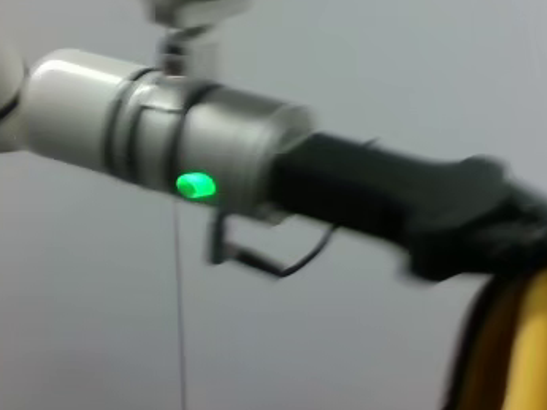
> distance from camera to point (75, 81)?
The image puts point (75, 81) at a depth of 50.4 centimeters.
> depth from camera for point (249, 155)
Point (249, 155) has a depth from the camera of 46.9 centimeters.
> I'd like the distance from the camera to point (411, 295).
Point (411, 295) appears at a camera distance of 85.7 centimeters.
